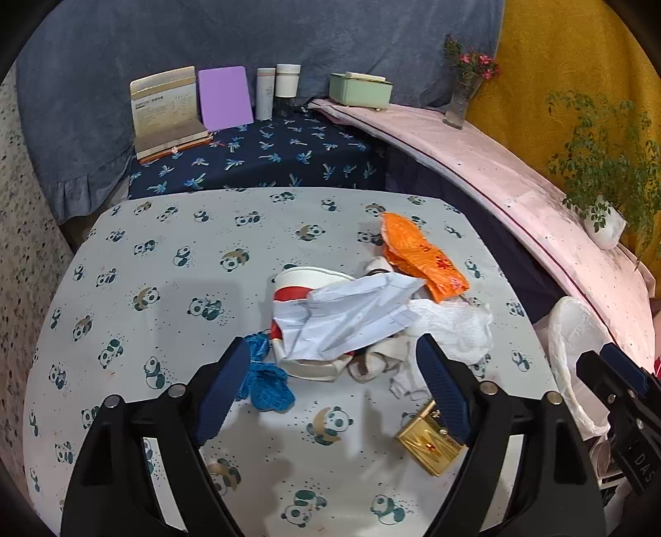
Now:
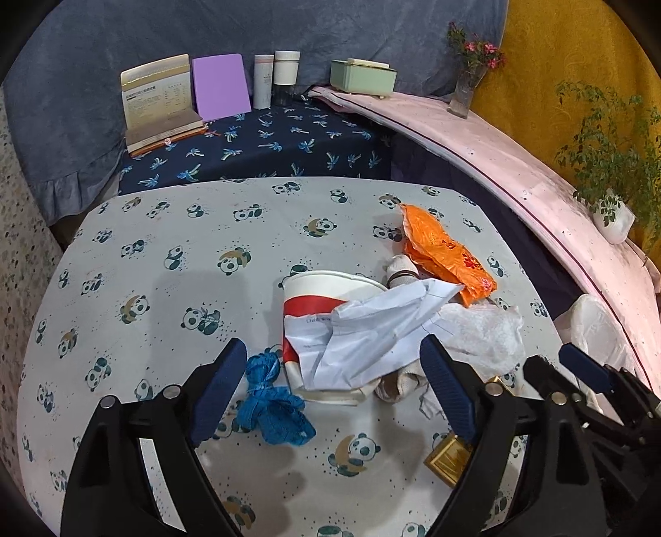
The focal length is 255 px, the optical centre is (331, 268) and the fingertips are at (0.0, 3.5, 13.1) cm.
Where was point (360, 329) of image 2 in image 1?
[333, 312]
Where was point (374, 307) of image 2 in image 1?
[341, 293]
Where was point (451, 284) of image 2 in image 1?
[414, 278]
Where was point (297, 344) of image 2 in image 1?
[282, 323]
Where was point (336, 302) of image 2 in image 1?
[314, 290]
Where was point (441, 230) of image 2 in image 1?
[420, 236]
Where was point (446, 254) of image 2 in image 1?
[420, 256]
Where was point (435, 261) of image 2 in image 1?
[408, 262]
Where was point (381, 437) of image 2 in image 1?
[354, 412]
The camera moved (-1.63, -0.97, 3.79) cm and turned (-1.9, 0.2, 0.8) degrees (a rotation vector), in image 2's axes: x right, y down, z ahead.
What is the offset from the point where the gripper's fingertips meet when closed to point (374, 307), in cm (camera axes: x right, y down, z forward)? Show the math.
In image 1: (341, 293)
Lens distortion: small
With the camera's turn undone = (341, 293) rotated by (1.9, -0.2, -0.8) degrees = (340, 284)
Disparity in x = 340 - 374 = -34 px
Pixels from centre = 340 - 331 = 9 px
Depth = (focal length * move right - pixels from centre * move ahead) / disparity = (255 * (-1.63) - 9 * 3.79) / (-34) = (-415.65 - 34.11) / (-34) = -449.76 / (-34) = 13.2 cm
Right of the camera = (x - centre x) * depth / focal length = (374 - 331) * 13.2 / 255 = 2.2 cm
Down from the camera = (y - centre y) * depth / focal length = (307 - 268) * 13.2 / 255 = 2.0 cm
From the fingertips = (right, down, depth) - fingertips = (2.2, 2.0, 13.2) - (0.0, 3.5, 13.1) = (2.2, -1.5, 0.1) cm
Would closing now pinch that exact spot? maybe
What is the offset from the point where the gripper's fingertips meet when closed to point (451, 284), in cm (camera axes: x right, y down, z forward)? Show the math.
In image 1: (414, 278)
Lens distortion: too large to triangulate
Depth ≈ 14.9 cm
Right of the camera ≈ 7.6 cm
Down from the camera ≈ 1.0 cm
From the fingertips = (right, down, depth) - fingertips = (7.6, 1.0, 14.9) - (0.0, 3.5, 13.1) = (7.6, -2.5, 1.8) cm
Would closing now pinch that exact spot? no
